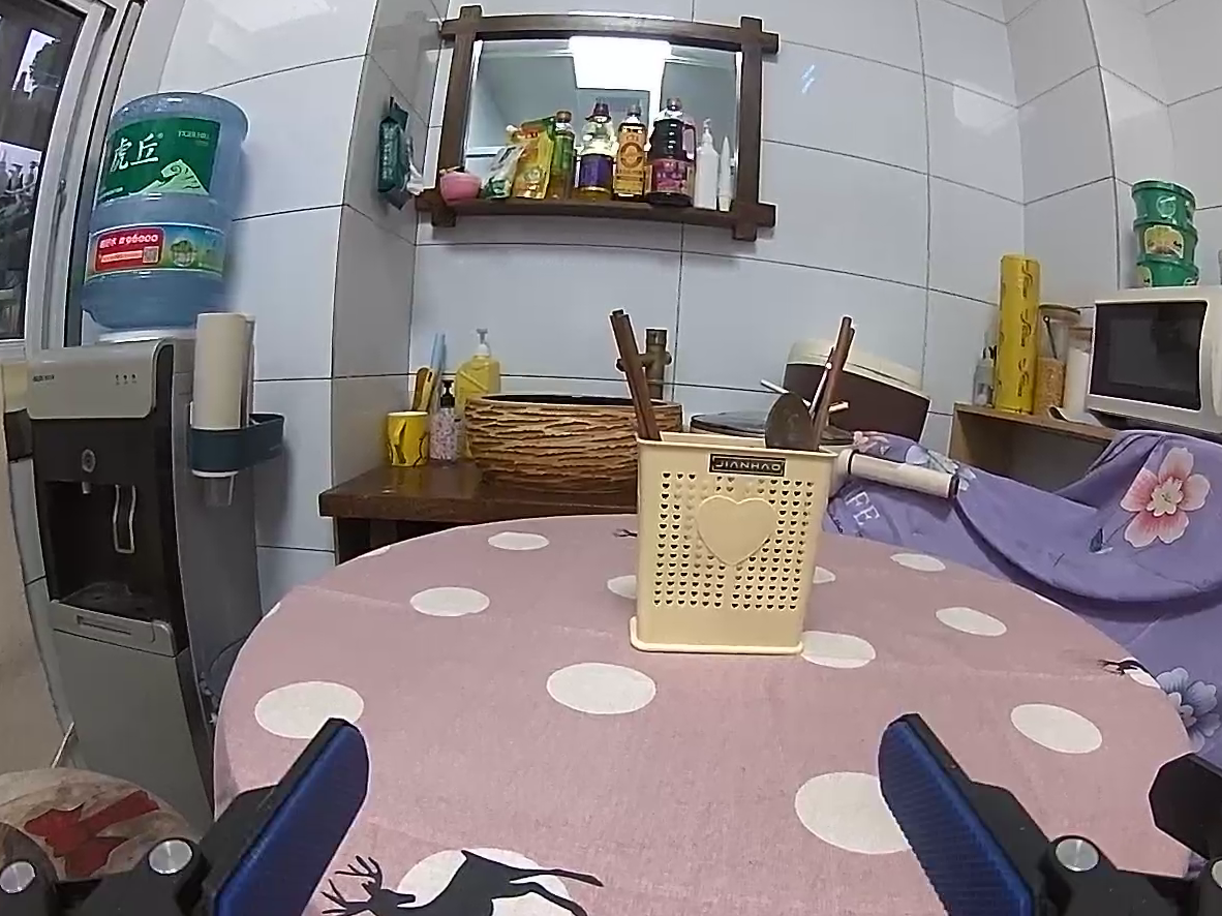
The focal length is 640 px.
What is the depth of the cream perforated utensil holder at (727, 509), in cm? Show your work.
Actual size ≈ 12.9 cm
Edges: (638, 540), (815, 548)
Size in the image = √((815 − 638)² + (548 − 540)²) = 177 px
Depth = focal length × actual size ÷ size in the image = 640 × 12.9 ÷ 177 = 46.6 cm
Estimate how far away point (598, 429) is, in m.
0.958
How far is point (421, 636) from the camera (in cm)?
46.6
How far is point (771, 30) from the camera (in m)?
1.135
